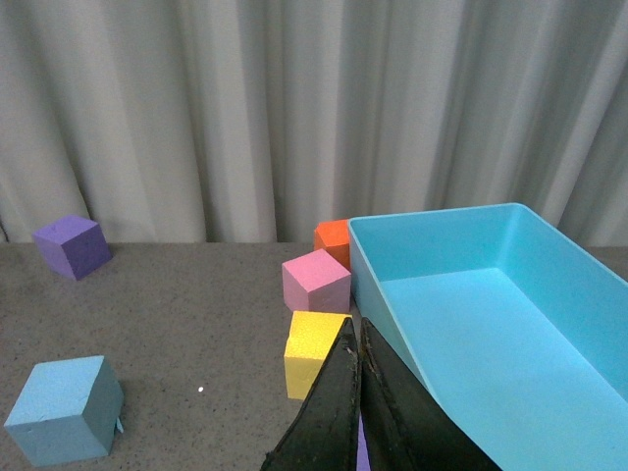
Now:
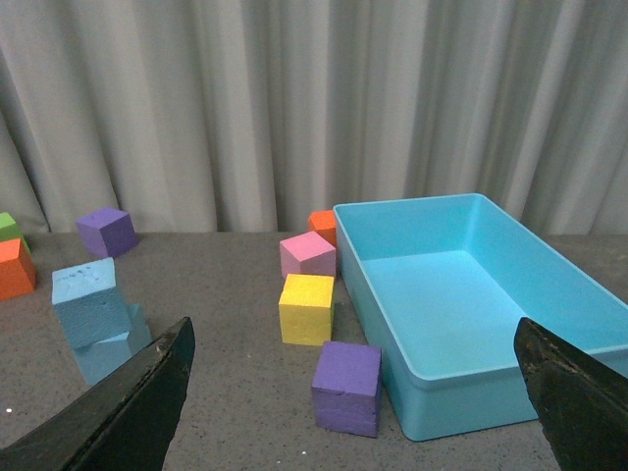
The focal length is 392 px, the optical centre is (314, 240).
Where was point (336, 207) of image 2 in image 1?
[350, 221]
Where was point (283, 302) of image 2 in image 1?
[290, 354]
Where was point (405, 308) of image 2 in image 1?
[436, 347]
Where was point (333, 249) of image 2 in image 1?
[347, 274]
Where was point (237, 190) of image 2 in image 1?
[230, 195]
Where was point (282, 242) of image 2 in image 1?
[284, 264]
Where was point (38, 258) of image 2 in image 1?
out of view
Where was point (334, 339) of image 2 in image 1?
hidden
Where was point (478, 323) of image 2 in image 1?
[527, 368]
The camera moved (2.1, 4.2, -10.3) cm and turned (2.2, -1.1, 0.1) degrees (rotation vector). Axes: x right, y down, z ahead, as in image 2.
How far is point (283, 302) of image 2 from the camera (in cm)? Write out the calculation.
Same point in image 1: (290, 354)
Lens distortion: small
Corrected for the turn = (290, 354) rotated by (-2.2, 1.1, -0.1) degrees = (298, 370)
Parallax in y = 370 - 302 = 68 px
Pixels from centre = 370 - 240 = 130 px
Depth = (focal length × move down - pixels from centre × move ahead) / parallax = (392 × 4.2 - 130 × (-10.3)) / 68 = (1646.4 - (-1339)) / 68 = 2985.4 / 68 = 43.9 cm
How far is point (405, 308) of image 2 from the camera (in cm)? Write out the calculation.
Same point in image 1: (436, 347)
Lens distortion: small
Corrected for the turn = (436, 347) rotated by (-2.2, 1.1, -0.1) degrees = (446, 364)
Parallax in y = 364 - 308 = 56 px
Pixels from centre = 364 - 240 = 124 px
Depth = (focal length × move down - pixels from centre × move ahead) / parallax = (392 × 4.2 - 124 × (-10.3)) / 56 = (1646.4 - (-1277.2)) / 56 = 2923.6 / 56 = 52.2 cm
